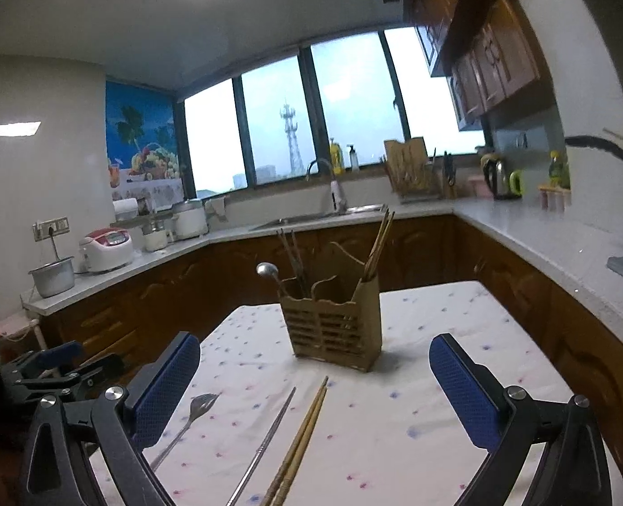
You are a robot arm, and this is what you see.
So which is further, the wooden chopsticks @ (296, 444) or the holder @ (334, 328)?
The holder.
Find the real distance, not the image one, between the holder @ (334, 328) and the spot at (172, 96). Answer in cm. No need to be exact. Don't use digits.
Two hundred seventy-seven centimetres.
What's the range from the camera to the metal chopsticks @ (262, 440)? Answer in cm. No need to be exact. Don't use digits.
Twenty-eight centimetres.
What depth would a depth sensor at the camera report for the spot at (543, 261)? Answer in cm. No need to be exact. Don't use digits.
Thirty-eight centimetres.
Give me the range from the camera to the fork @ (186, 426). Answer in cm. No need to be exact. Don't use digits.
Thirty centimetres.
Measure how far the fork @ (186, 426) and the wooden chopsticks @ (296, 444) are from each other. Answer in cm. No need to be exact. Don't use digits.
Seventeen centimetres.
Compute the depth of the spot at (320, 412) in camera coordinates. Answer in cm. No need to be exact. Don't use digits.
Thirty-two centimetres.
